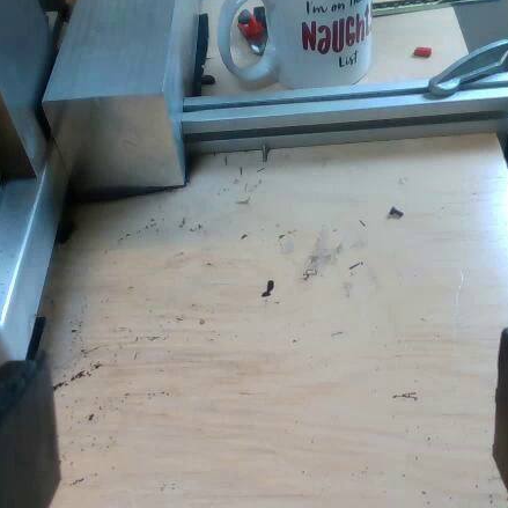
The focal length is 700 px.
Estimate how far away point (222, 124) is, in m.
0.50
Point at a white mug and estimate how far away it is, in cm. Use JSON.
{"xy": [321, 10], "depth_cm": 50.7}
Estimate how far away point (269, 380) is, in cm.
38.3
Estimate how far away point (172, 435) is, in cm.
36.6
